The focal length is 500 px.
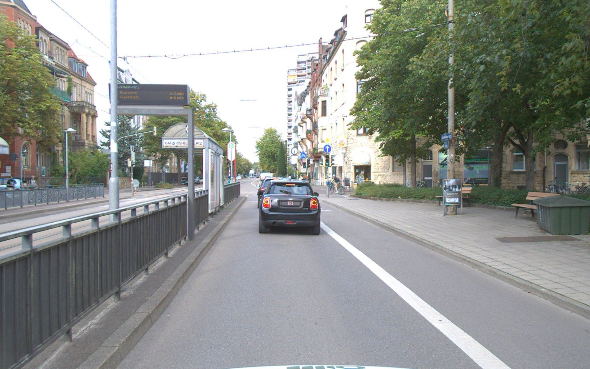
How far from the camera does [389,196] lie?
90.5ft

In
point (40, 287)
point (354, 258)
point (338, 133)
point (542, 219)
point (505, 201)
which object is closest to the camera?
point (40, 287)

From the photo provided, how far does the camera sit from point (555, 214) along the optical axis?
11948mm

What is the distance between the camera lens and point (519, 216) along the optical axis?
52.7ft

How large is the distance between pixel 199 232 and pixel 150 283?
588 cm

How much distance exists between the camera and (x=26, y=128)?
40.9 meters

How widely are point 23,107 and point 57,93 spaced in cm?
1218

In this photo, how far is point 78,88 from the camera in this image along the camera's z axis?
6393 cm

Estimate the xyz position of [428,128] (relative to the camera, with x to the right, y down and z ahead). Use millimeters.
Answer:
(8210, -3190, 31578)

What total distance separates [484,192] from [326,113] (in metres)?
42.8

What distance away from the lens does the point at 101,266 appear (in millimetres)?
4798

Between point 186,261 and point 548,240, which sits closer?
point 186,261

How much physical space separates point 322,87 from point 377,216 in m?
53.8

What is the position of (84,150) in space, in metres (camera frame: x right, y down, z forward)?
(-26.01, -3.61, 59.84)

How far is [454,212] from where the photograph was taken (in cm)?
1791

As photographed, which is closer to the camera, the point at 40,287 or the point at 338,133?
the point at 40,287

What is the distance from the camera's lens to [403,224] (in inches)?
605

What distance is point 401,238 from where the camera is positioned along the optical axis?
42.9 feet

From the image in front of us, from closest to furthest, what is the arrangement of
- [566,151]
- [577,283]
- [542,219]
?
[577,283]
[542,219]
[566,151]

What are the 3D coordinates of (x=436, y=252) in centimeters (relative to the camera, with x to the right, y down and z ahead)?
(294, 145, 1069)

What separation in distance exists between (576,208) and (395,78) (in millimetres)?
14613

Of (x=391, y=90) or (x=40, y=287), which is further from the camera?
(x=391, y=90)

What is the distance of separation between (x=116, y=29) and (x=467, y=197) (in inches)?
719
